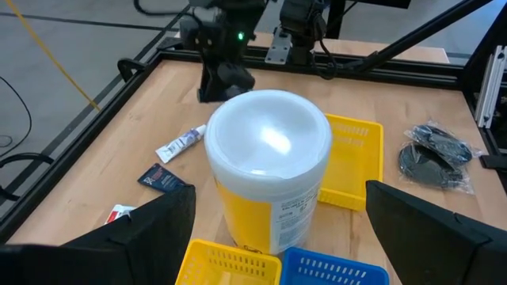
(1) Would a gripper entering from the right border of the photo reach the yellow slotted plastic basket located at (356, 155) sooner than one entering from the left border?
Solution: yes
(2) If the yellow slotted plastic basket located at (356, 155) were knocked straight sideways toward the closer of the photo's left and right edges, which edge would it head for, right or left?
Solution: right
